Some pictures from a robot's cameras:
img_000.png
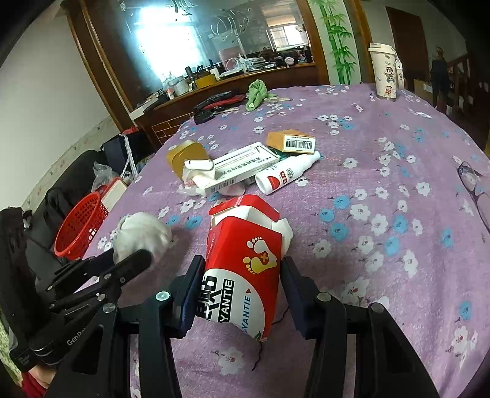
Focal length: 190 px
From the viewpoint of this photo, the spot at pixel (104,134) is 1.268m away.
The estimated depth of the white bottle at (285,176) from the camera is 0.227m.
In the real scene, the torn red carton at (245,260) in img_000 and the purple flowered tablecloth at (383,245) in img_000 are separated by 0.142m, point to point.
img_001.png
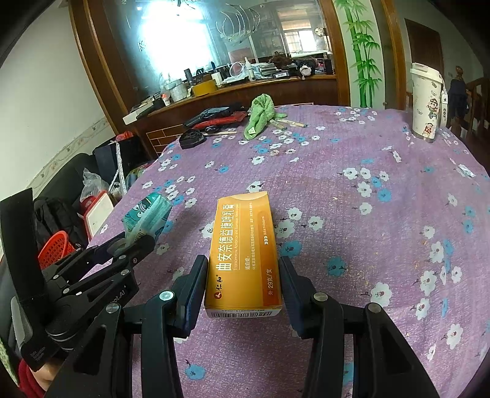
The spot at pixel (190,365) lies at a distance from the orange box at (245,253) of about 0.127m.
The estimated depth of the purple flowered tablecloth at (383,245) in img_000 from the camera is 0.144m.
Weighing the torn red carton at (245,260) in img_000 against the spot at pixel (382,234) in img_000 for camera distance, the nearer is the torn red carton at (245,260) in img_000.
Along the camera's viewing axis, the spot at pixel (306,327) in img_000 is 0.062m out.
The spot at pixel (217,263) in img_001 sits 0.117m from the camera.
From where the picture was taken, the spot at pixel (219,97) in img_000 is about 0.578m away.
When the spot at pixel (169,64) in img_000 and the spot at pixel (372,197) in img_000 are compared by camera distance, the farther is the spot at pixel (169,64) in img_000.
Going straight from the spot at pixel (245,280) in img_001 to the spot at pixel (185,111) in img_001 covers 0.887m.
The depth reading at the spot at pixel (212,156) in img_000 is 0.367m.
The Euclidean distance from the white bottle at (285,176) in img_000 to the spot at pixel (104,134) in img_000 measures 1.788m.
